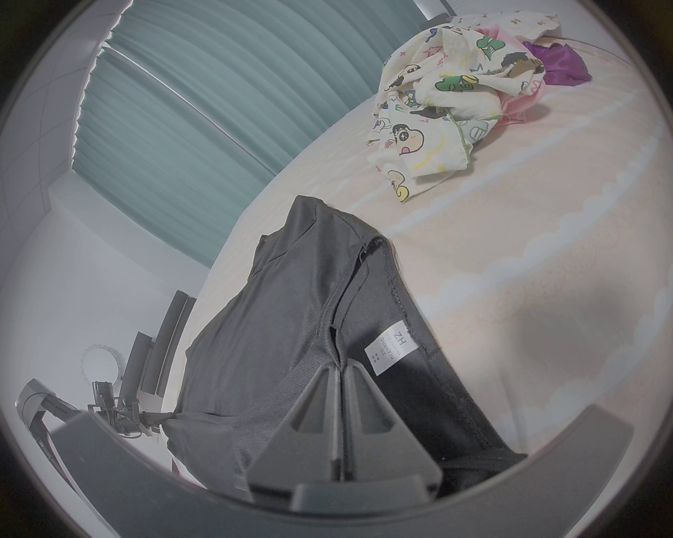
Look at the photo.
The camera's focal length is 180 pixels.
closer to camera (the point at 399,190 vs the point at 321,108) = point at 399,190
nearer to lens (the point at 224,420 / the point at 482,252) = point at 482,252
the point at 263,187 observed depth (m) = 1.507
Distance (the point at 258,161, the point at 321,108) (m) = 0.664
